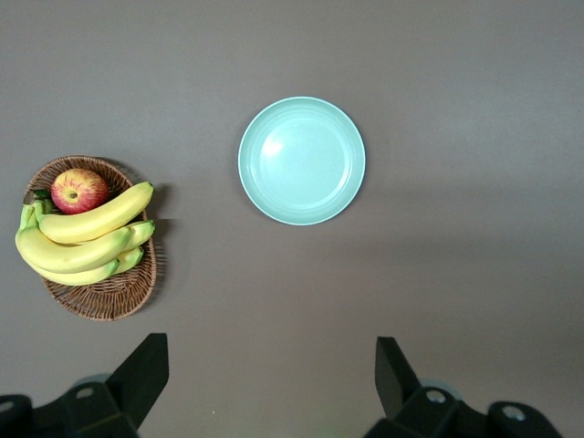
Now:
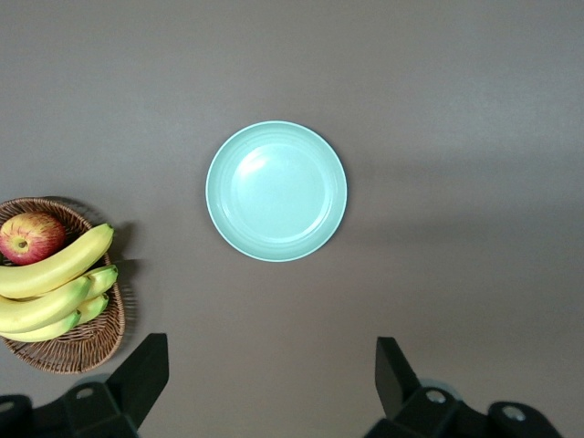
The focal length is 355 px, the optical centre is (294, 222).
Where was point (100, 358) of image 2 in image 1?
[131, 307]
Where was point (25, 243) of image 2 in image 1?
[75, 194]
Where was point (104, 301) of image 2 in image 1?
[140, 253]
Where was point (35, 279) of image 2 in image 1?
[83, 226]
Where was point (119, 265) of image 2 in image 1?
[155, 221]
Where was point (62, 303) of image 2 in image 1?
[106, 249]
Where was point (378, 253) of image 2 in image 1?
[390, 223]
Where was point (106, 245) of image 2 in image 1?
[146, 200]
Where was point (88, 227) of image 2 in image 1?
[130, 185]
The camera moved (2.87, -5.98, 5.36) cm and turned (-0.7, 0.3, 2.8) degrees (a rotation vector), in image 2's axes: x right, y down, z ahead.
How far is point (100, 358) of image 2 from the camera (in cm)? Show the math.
In image 1: (131, 307)
Lens distortion: small
Without the rotation = (131, 307) rotated by (0.7, -0.3, -2.8) degrees = (133, 311)
Shift in y = 311 - 358 = -47 px
Pixels from centre = 311 - 222 = 89 px
Depth = (focal length × move down - pixels from centre × move ahead) / shift = (355 × (-5.98) - 89 × 5.36) / (-47) = (-2122.9 - 477.04) / (-47) = -2599.94 / (-47) = 55.3 cm
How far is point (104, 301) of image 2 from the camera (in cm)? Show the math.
In image 1: (140, 253)
Lens distortion: small
Without the rotation = (140, 253) rotated by (0.7, -0.3, -2.8) degrees = (140, 256)
Shift in y = 256 - 301 = -45 px
Pixels from centre = 256 - 222 = 34 px
Depth = (focal length × move down - pixels from centre × move ahead) / shift = (355 × (-5.98) - 34 × 5.36) / (-45) = (-2122.9 - 182.24) / (-45) = -2305.14 / (-45) = 51.2 cm
